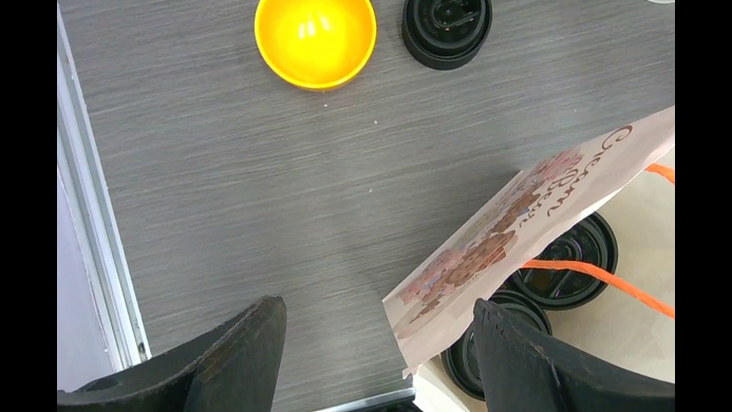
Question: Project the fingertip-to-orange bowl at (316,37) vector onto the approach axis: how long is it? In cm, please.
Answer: 35.2 centimeters

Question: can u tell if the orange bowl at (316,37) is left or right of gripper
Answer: left

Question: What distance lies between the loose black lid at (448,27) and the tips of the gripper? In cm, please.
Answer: 35.1 centimeters

